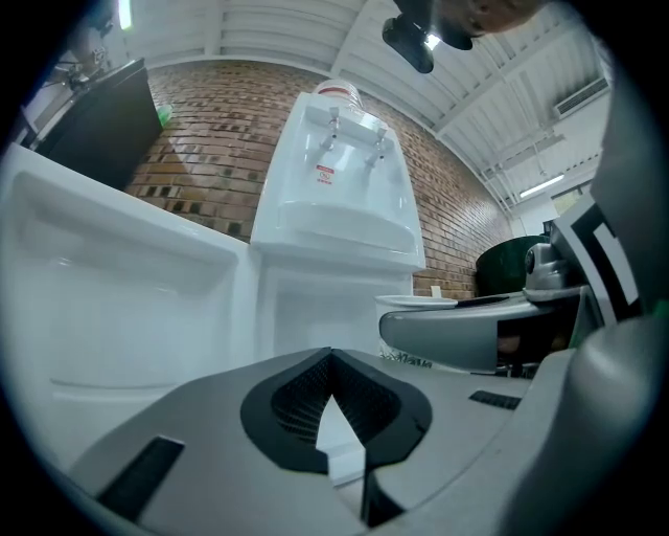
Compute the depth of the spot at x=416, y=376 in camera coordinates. 6.2 cm from the camera.
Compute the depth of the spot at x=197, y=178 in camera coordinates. 50.3 cm from the camera.
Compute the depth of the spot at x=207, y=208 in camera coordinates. 49.1 cm from the camera.
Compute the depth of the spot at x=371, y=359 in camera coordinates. 8.3 cm from the camera.
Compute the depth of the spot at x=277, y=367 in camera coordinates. 7.1 cm from the camera.
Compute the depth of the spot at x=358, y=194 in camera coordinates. 31.7 cm from the camera.
